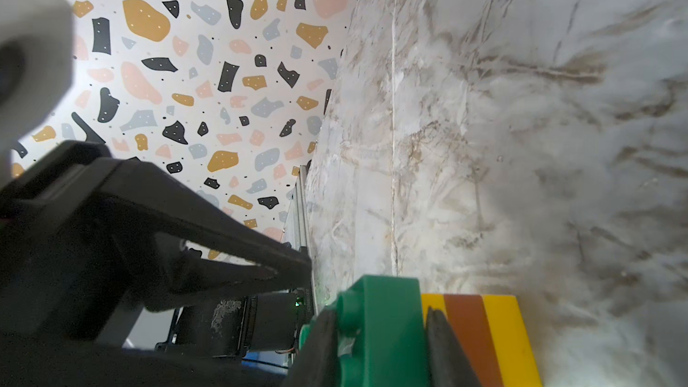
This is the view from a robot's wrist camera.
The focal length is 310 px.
Query: How far ahead of the fingertips is the yellow-brown-yellow stick @ <480, 340>, measured along the gripper's pointing direction?
Result: 12 millimetres.
Query: Lateral offset, tool tip to the yellow-brown-yellow stick @ <480, 340>?
Result: Right by 35 millimetres.
Query: Which one, up or down in the camera frame, makes the tool point straight at the yellow-brown-yellow stick @ <480, 340>?
Result: Down.
